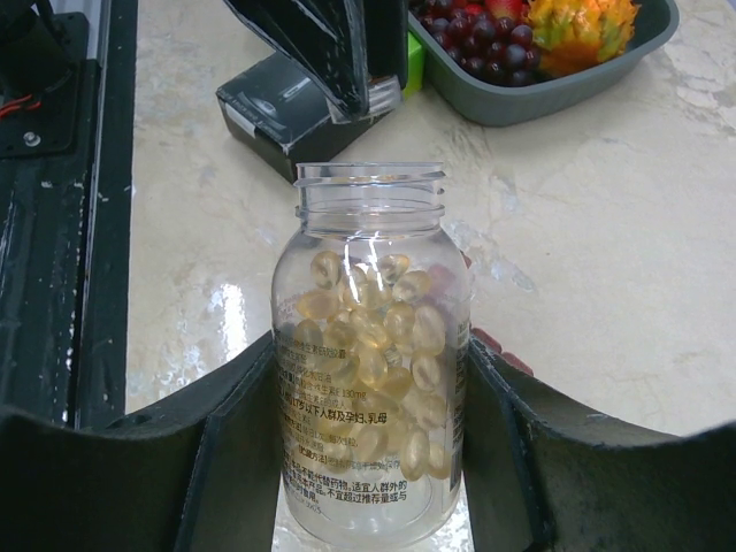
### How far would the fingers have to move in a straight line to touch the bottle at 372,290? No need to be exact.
5 cm

